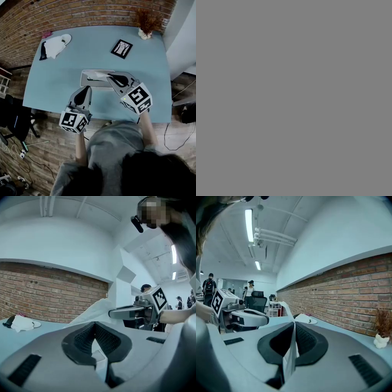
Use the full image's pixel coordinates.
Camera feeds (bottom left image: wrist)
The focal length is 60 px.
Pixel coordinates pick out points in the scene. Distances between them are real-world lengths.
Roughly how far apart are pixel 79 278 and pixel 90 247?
0.550 metres

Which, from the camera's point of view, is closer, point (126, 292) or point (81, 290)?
point (81, 290)

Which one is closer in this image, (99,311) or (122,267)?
(99,311)

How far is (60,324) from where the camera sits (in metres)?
0.553

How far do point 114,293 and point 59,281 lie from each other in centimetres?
79.4

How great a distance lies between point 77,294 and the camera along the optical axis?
74.4 centimetres

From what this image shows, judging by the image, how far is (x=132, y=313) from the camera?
5.74 inches

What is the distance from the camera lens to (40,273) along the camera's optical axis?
51.5 centimetres

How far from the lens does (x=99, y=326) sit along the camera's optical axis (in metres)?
0.094

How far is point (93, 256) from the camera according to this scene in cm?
79.4

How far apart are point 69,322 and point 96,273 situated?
0.738 m

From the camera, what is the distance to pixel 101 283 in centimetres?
96.1

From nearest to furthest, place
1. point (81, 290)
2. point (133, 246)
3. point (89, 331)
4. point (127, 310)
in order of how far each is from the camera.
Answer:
1. point (89, 331)
2. point (127, 310)
3. point (81, 290)
4. point (133, 246)

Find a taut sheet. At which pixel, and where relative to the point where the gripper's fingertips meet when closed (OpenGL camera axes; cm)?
[93, 311], offset (-1.2, 0.4, -4.9)

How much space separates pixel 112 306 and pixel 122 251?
1.137 m

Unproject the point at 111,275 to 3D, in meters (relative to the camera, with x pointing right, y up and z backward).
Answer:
(0.218, 0.303, -0.916)

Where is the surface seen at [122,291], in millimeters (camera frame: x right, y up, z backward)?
(399, 40, -904)

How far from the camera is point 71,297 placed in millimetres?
695
